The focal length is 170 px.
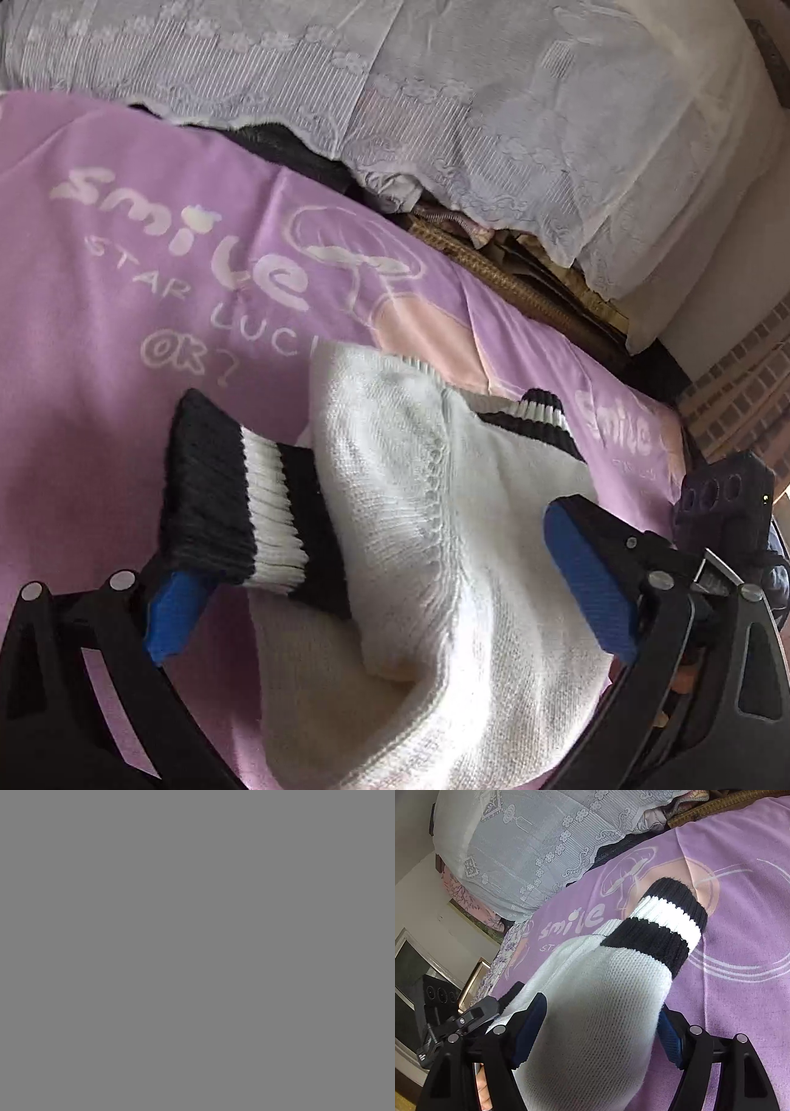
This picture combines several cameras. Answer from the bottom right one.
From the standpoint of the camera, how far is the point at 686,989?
0.121 metres

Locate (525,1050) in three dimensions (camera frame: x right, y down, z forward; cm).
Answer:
(-3.5, 5.1, 7.4)

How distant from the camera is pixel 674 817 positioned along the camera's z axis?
0.339 m

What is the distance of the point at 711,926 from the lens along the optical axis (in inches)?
5.26

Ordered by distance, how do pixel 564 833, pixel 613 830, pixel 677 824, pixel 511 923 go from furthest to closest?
pixel 511 923, pixel 564 833, pixel 613 830, pixel 677 824

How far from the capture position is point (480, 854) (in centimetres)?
66.7

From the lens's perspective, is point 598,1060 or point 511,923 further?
point 511,923

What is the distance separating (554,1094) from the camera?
0.241 ft

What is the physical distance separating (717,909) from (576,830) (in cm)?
55.9

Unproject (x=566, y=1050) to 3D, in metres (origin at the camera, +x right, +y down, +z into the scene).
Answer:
(-0.016, 0.058, 0.088)

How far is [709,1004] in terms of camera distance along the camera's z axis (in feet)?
0.323

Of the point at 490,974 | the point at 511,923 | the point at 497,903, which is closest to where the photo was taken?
the point at 490,974

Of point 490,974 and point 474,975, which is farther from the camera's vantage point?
point 474,975

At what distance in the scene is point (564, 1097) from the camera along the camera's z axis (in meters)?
0.071

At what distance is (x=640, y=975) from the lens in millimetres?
100

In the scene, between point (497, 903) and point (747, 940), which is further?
point (497, 903)

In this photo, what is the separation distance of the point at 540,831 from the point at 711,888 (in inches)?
25.18

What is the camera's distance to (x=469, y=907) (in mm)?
1399

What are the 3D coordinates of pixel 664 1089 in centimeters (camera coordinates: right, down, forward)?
(4.9, 9.6, 8.4)

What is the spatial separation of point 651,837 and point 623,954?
0.523 m

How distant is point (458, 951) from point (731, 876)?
6.572 ft

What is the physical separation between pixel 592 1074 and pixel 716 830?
323 mm

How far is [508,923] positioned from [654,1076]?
153.0 centimetres
